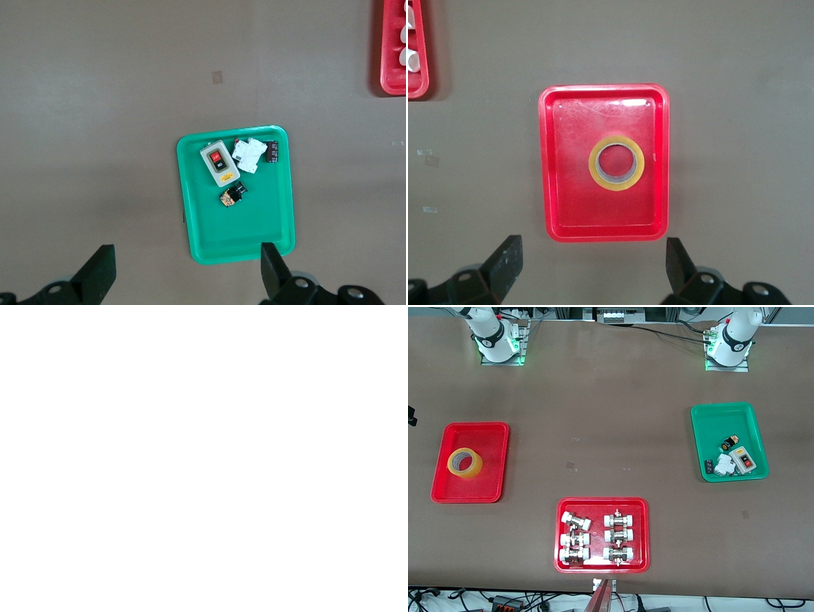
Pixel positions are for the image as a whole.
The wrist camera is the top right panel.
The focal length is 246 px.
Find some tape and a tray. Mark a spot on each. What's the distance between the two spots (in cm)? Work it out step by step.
Tape: pixel (616, 162), depth: about 54.3 cm
Tray: pixel (566, 190), depth: about 55.1 cm
Gap across the image: about 12.7 cm
Depth gap = 55.1 - 54.3 = 0.8 cm
Total distance = sqrt(gap across the image^2 + depth gap^2) = sqrt(12.7^2 + 0.8^2) = 12.7 cm
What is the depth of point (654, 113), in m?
0.528
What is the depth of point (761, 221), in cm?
56.3
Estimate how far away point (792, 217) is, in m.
0.562
